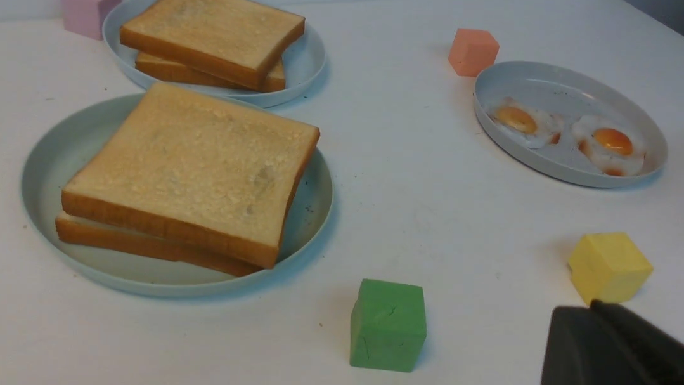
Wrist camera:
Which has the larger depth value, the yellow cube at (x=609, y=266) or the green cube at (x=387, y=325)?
yellow cube
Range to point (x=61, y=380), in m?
0.270
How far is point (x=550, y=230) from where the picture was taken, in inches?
16.7
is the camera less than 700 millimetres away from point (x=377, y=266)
yes
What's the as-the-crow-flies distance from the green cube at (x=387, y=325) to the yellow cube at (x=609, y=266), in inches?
6.4
